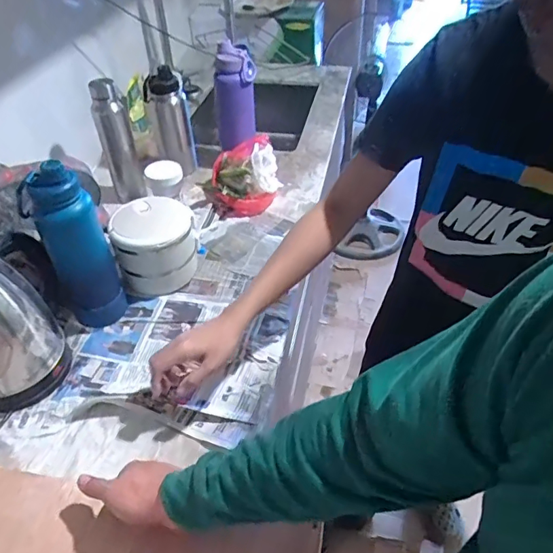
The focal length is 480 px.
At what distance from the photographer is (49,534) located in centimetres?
56.9

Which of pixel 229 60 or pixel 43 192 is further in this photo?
pixel 229 60

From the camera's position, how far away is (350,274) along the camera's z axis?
7.257ft

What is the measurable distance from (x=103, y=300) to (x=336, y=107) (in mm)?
992

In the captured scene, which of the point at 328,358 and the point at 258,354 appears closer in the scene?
the point at 258,354

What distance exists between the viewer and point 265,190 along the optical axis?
1095 millimetres

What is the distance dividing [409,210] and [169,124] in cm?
152.6

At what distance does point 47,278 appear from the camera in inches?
31.27

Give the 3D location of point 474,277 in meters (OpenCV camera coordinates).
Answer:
(0.306, 0.002, 0.736)

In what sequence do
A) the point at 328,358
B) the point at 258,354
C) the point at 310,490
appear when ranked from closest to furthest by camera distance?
the point at 310,490
the point at 258,354
the point at 328,358

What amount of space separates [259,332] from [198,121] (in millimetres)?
1035

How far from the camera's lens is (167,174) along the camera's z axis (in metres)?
1.037

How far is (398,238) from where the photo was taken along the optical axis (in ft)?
7.455

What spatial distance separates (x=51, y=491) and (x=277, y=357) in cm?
36.9

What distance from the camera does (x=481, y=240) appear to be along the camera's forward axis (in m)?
0.701

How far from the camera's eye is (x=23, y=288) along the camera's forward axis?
69.9 cm

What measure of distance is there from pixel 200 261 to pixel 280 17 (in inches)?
53.71

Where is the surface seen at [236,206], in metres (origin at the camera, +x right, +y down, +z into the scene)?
(-0.089, -0.158, 1.071)

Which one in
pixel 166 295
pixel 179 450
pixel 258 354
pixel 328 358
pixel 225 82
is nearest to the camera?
pixel 179 450

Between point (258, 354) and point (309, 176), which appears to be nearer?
point (258, 354)

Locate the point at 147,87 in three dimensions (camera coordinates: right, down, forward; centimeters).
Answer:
(-30.5, -44.5, 112.4)

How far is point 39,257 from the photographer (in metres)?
0.775

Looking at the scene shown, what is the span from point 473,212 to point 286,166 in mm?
625
